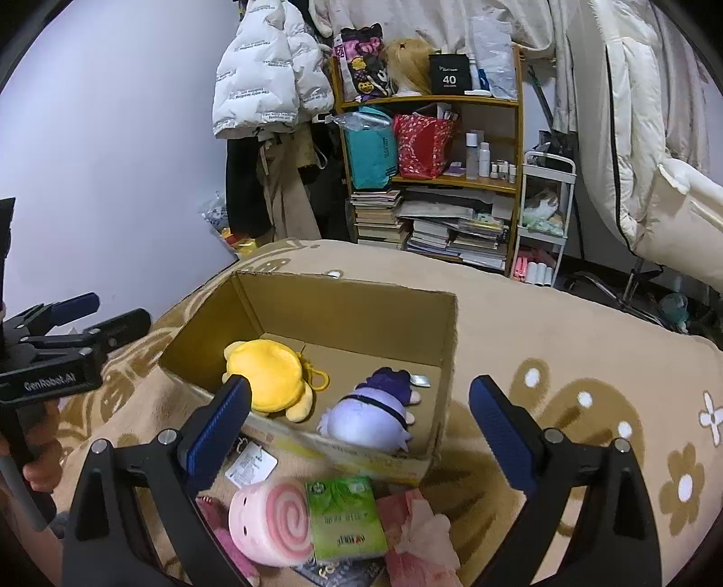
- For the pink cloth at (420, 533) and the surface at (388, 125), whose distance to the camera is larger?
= surface at (388, 125)
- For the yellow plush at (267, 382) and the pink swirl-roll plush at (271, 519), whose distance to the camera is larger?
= yellow plush
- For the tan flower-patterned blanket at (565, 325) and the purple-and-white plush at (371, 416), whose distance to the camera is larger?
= tan flower-patterned blanket
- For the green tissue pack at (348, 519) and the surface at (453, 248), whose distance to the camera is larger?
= surface at (453, 248)
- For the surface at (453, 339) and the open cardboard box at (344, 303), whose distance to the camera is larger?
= open cardboard box at (344, 303)
